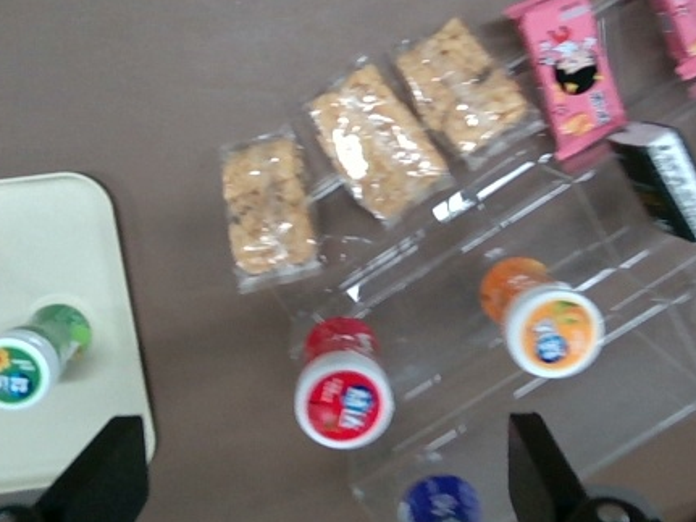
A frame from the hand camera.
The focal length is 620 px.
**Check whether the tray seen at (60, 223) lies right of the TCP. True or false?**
false

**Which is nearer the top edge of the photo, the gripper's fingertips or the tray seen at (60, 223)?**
the tray seen at (60, 223)

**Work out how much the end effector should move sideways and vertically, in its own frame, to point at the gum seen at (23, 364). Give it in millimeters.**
236 millimeters to the left / 93 millimeters down

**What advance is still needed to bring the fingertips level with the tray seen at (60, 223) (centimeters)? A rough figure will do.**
35 centimeters

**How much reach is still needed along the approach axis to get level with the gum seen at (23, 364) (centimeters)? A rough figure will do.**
27 centimeters

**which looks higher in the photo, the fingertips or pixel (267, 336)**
pixel (267, 336)

